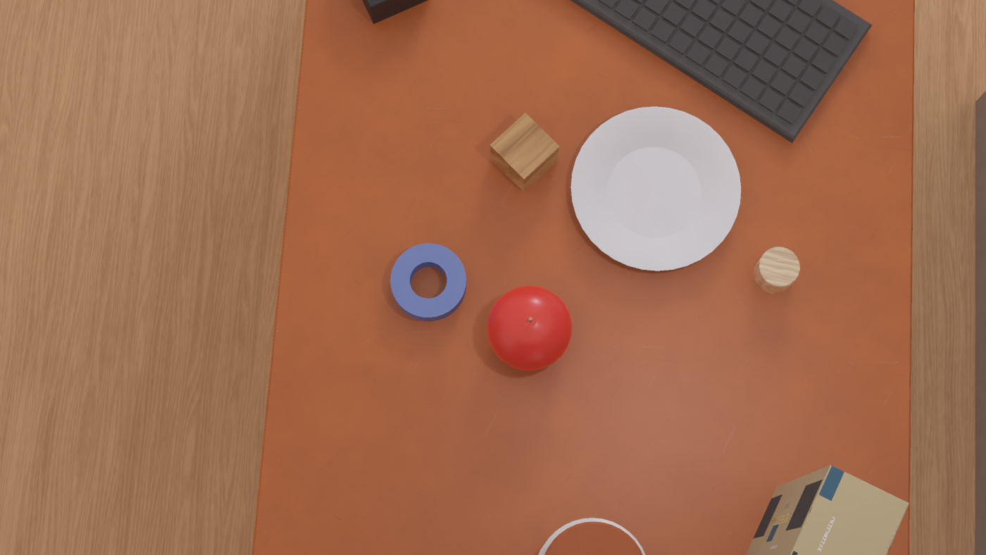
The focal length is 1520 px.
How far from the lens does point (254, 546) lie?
4.176 feet

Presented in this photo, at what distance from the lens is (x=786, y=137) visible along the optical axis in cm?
133.9

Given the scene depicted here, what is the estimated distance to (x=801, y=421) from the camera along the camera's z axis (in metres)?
1.293

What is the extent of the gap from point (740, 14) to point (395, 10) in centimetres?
30.9

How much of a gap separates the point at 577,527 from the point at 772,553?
0.487ft

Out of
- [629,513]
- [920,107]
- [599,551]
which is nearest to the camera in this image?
[599,551]

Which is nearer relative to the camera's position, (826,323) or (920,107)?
(826,323)

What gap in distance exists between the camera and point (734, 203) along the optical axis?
1.315m

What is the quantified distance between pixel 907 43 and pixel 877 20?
0.112ft

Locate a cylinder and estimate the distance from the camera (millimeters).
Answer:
[776,270], 1289 millimeters

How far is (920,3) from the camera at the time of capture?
6.797ft

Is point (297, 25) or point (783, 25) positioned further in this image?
point (297, 25)

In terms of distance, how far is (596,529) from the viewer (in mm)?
1162

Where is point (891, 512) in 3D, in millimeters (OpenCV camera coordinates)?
(279, 165, 1063)

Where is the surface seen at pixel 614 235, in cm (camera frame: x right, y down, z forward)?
(10.5, -3.6, 131.6)

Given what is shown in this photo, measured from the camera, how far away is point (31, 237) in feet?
6.592

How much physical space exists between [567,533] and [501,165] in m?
0.342

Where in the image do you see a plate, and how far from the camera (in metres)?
[656, 188], 1.332 metres

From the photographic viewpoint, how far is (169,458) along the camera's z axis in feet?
6.391
